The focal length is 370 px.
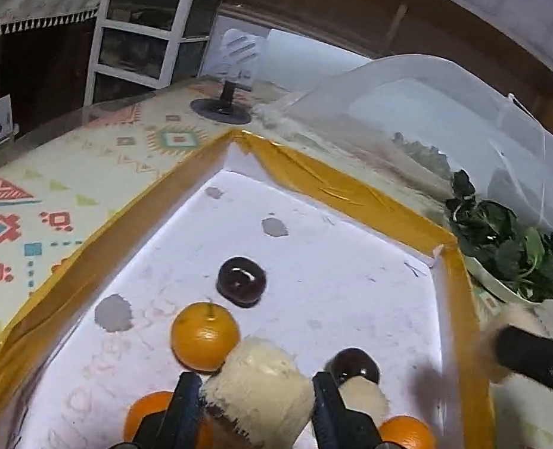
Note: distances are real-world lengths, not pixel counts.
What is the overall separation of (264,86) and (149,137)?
1.122 ft

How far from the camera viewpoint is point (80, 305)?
0.526ft

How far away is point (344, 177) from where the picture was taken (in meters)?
0.319

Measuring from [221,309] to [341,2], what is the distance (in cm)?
154.7

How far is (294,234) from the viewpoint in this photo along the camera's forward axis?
287mm

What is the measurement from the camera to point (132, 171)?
0.290m

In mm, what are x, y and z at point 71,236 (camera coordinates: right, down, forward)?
(-131, 4, 210)

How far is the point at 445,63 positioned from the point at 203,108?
14.48 inches

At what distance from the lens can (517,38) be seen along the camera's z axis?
1.052 metres

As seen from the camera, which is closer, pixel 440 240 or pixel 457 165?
pixel 440 240

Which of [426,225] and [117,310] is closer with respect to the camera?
[117,310]

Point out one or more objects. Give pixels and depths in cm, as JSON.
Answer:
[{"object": "yellow-rimmed tray", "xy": [154, 216], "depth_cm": 22.3}]

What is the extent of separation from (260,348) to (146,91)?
1420mm

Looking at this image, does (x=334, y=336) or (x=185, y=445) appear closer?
(x=185, y=445)

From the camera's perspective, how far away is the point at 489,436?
0.147m

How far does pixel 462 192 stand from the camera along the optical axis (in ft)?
1.262

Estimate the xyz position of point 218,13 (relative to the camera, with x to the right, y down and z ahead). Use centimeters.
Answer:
(-22.5, -89.5, 134.3)

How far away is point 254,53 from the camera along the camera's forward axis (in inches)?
16.48
